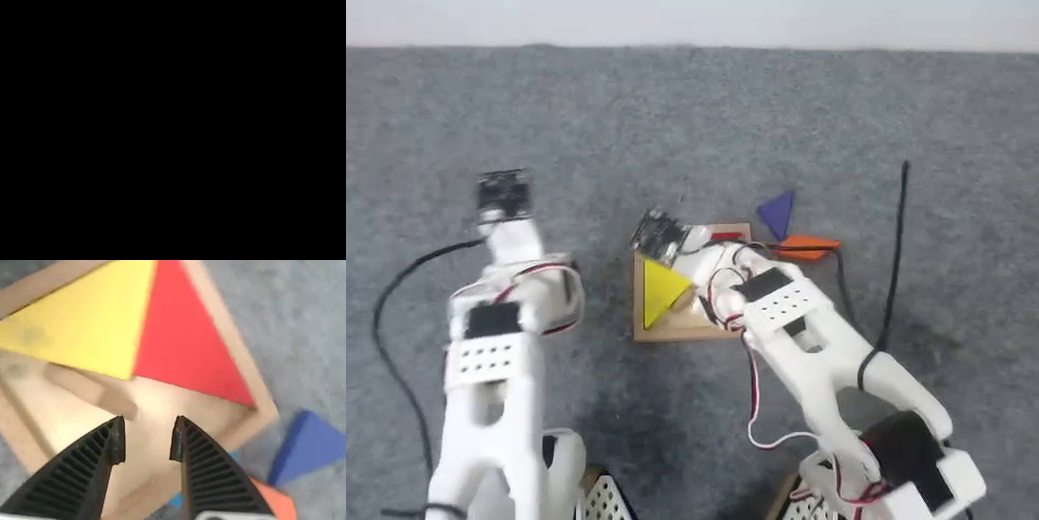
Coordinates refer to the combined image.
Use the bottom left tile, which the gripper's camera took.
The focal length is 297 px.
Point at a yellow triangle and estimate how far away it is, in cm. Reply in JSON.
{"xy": [81, 319], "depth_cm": 13.4}
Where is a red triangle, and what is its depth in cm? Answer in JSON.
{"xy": [183, 346], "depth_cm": 14.8}
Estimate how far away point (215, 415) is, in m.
0.161
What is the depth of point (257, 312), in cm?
17.0
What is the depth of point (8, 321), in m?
0.126
